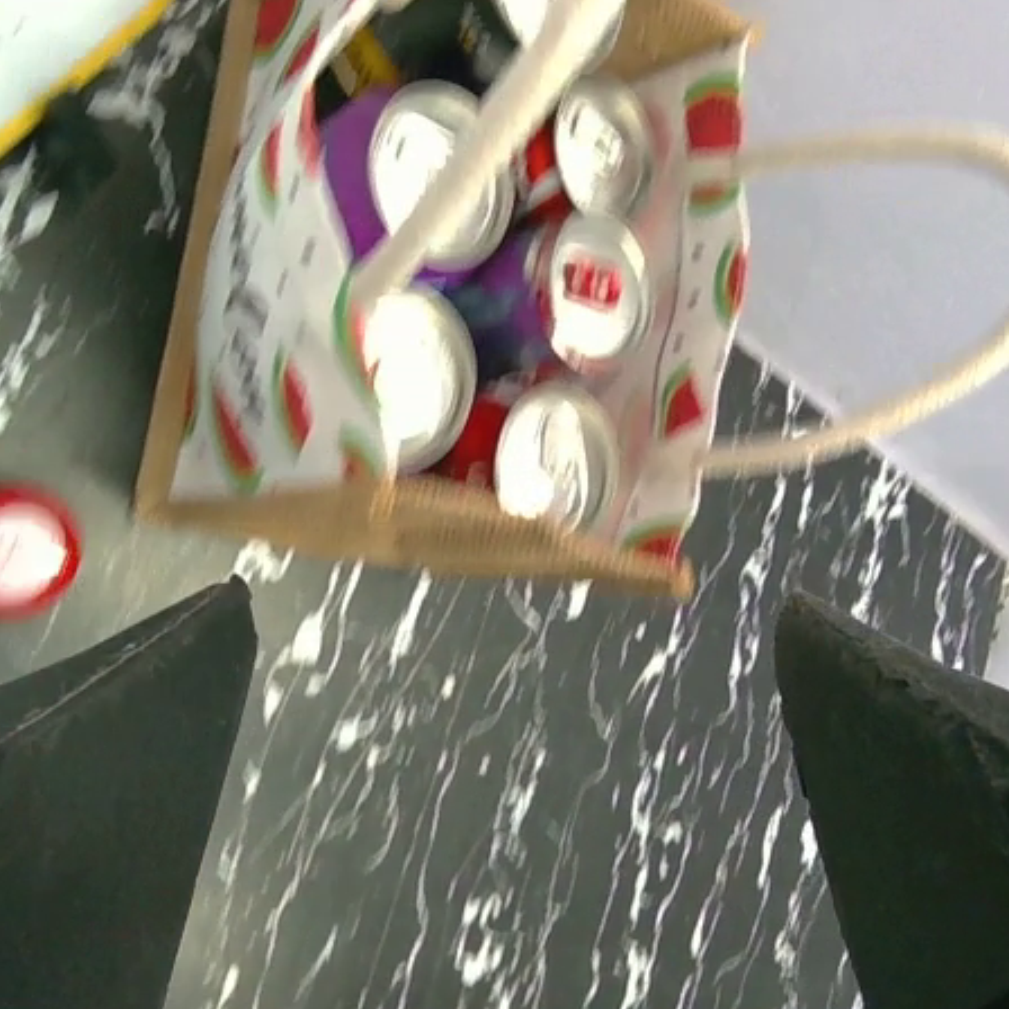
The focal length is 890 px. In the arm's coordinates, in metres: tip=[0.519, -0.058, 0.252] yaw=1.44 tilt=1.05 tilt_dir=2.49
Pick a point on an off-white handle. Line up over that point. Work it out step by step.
Off-white handle: pixel (983, 149)
Spot straight below the gripper: (102, 535)
Gap right in the image ≈ 0.185 m
Gap up in the image ≈ 0.121 m
Image right, in the arm's axes = (cos(yaw), sin(yaw)) = (cos(1.44), sin(1.44)) = (0.130, 0.991)
Image up, in the arm's axes = (-sin(yaw), cos(yaw)) = (-0.991, 0.130)
Move = gap right × image right + gap up × image up = 0.185 × (0.130, 0.991) + 0.121 × (-0.991, 0.130) = (-0.096, 0.199) m
Goal = tip + move = (0.519, -0.058) + (-0.096, 0.199) = (0.423, 0.141) m
Length of the move = √((-0.096)² + 0.199²) = 0.221 m
Lined up before moving (within 0.02 m)? 0.221 ≥ 0.02, so no
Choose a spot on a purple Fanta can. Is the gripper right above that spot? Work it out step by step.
Purple Fanta can: pixel (388, 140)
Spot straight below the gripper: (102, 535)
Gap right in the image ≈ 0.047 m
Gap up in the image ≈ 0.122 m
Image right, in the arm's axes = (cos(yaw), sin(yaw)) = (cos(1.44), sin(1.44)) = (0.130, 0.991)
Image up, in the arm's axes = (-sin(yaw), cos(yaw)) = (-0.991, 0.130)
Move = gap right × image right + gap up × image up = 0.047 × (0.130, 0.991) + 0.122 × (-0.991, 0.130) = (-0.115, 0.062) m
Goal = tip + move = (0.519, -0.058) + (-0.115, 0.062) = (0.404, 0.004) m
Length of the move = √((-0.115)² + 0.062²) = 0.131 m
Lined up (within 0.02 m)? 0.131 ≥ 0.02, so no
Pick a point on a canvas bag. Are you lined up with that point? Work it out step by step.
Canvas bag: pixel (269, 296)
Spot straight below the gripper: (102, 535)
Gap right in the image ≈ 0.013 m
Gap up in the image ≈ 0.072 m
Image right, in the arm's axes = (cos(yaw), sin(yaw)) = (cos(1.44), sin(1.44)) = (0.130, 0.991)
Image up, in the arm's axes = (-sin(yaw), cos(yaw)) = (-0.991, 0.130)
Move = gap right × image right + gap up × image up = 0.013 × (0.130, 0.991) + 0.072 × (-0.991, 0.130) = (-0.070, 0.022) m
Goal = tip + move = (0.519, -0.058) + (-0.070, 0.022) = (0.449, -0.036) m
Length of the move = √((-0.070)² + 0.022²) = 0.073 m
Lined up (within 0.02 m)? 0.073 ≥ 0.02, so no
